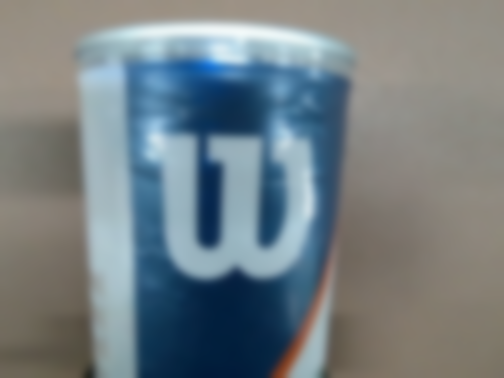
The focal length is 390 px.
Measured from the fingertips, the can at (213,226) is 98 millimetres away.
